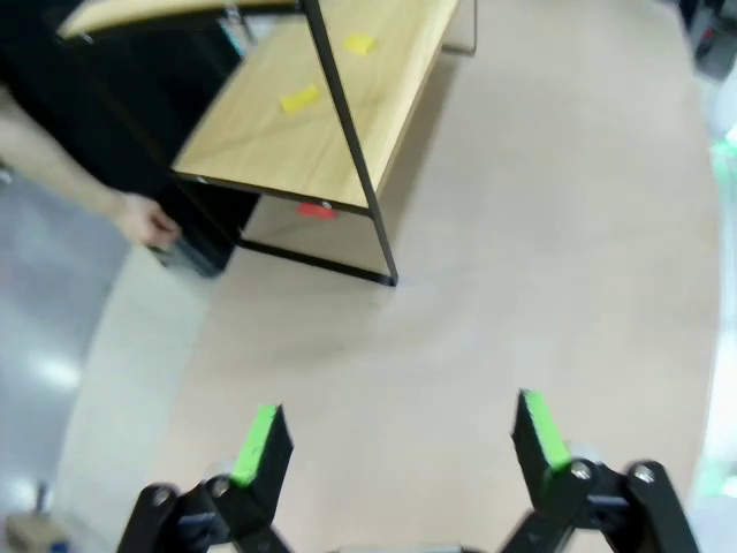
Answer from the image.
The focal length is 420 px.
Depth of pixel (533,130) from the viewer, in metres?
Roughly 0.499 metres from the viewpoint.
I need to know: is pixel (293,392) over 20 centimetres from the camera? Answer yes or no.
Yes
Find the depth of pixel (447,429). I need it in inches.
Depth: 15.3 inches.
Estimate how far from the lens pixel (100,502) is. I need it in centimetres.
Maybe 124.4 centimetres.
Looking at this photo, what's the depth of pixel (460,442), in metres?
Close to 0.381 metres.
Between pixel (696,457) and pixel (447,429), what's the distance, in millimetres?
My estimate is 291 millimetres.
